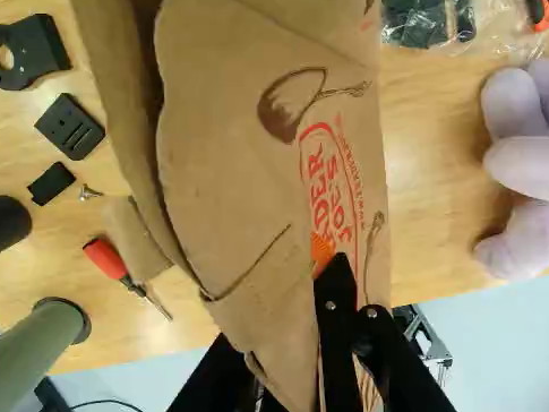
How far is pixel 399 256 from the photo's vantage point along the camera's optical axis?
1.312ft

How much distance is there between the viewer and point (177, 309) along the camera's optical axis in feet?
1.51

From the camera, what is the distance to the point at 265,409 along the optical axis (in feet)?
0.30

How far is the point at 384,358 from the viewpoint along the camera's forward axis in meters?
0.10

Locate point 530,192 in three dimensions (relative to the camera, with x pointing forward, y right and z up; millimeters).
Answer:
(266, 286, 14)

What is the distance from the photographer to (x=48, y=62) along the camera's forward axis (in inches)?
13.33

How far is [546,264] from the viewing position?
30.4 centimetres

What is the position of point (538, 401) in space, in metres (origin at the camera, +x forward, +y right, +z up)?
(1.378, 1.541, -1.155)

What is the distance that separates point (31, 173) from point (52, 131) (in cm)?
7.6

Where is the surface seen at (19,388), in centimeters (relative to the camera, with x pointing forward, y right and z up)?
(34.8, -29.8, -21.5)

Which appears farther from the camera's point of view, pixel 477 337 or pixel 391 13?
pixel 477 337

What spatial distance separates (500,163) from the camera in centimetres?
27.5

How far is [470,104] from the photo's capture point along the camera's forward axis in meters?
0.32

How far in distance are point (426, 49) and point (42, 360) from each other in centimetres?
63.3

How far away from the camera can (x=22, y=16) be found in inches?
13.21

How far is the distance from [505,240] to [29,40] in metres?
0.64

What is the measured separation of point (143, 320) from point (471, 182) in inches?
21.68

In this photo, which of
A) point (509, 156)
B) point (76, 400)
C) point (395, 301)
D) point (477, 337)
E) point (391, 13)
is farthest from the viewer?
point (76, 400)

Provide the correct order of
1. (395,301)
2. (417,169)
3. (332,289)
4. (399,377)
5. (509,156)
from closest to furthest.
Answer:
(399,377) < (332,289) < (509,156) < (417,169) < (395,301)

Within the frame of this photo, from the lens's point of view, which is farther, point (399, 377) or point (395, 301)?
point (395, 301)

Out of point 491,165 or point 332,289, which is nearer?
point 332,289

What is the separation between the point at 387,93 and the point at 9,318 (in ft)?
2.21

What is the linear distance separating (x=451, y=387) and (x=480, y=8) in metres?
1.80
